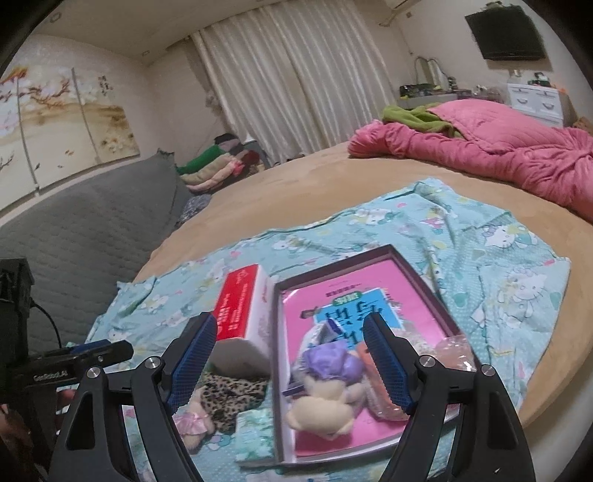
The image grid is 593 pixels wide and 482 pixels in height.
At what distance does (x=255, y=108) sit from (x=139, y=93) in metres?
1.448

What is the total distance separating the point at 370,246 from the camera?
0.454m

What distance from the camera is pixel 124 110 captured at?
1.364 metres

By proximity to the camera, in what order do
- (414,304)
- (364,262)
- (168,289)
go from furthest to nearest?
(168,289) → (364,262) → (414,304)

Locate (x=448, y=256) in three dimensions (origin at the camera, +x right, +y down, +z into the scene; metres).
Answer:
(0.267, 0.004, 0.328)

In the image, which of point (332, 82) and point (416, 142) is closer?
point (416, 142)

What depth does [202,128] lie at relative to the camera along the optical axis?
94.62 inches

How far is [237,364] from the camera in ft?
0.909

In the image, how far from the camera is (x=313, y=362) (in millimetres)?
208

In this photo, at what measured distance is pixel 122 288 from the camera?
2.419 feet

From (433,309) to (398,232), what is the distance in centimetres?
23.1

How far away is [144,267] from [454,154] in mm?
1332

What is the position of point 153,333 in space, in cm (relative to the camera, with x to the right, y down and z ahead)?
(-33.9, 19.4, 46.3)

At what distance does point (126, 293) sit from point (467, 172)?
1.269m

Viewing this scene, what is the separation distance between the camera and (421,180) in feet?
2.054

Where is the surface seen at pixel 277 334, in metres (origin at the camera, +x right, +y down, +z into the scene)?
(-0.023, 0.119, 0.323)

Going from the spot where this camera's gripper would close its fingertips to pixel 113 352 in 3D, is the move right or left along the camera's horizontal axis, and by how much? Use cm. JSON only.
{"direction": "left", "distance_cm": 15.6}

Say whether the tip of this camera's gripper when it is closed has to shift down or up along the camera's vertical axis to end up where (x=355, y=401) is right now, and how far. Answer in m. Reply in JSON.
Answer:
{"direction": "down", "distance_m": 0.111}

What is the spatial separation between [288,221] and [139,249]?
845 mm

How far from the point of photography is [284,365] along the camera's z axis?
288mm

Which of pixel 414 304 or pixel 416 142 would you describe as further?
pixel 416 142

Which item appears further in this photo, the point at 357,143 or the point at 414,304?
the point at 357,143

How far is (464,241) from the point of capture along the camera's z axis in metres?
0.324

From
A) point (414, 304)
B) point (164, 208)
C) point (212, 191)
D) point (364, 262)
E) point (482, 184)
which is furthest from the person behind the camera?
point (212, 191)

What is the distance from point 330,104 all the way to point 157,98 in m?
2.266

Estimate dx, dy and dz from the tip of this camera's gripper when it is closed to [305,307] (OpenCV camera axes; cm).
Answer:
(2.0, 5.2, 24.0)

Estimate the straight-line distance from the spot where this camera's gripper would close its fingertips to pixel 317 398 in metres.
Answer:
0.112
